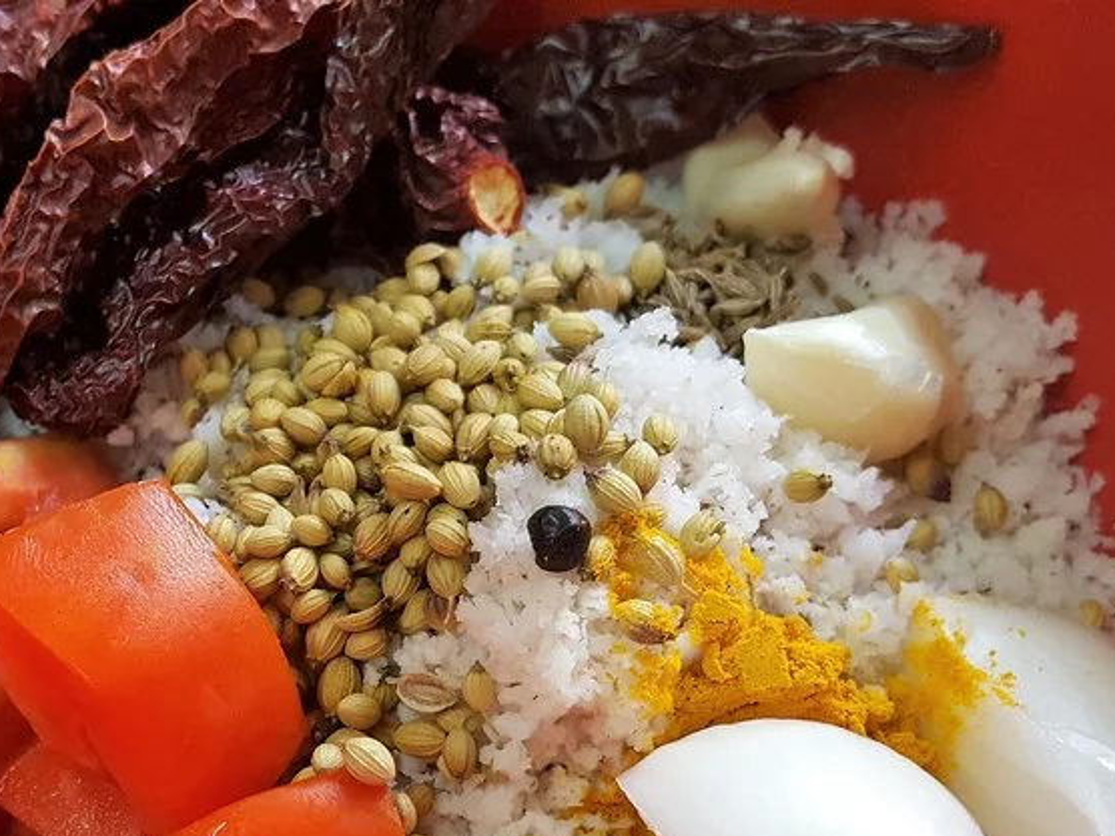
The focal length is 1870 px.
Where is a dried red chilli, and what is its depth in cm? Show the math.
Position in the image: (684, 77)
Edge pixels: (504, 109), (993, 29)
Size in pixels = sqrt((993 - 504)**2 + (109 - 29)**2) = 496 px
Actual size ~ 5.1 cm
Distance from the camera = focal length * actual size / size in pixels = 1870 * 5.1 / 496 = 19.2 cm
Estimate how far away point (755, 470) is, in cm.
17.4
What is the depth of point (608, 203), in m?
0.194
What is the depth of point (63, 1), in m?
0.180
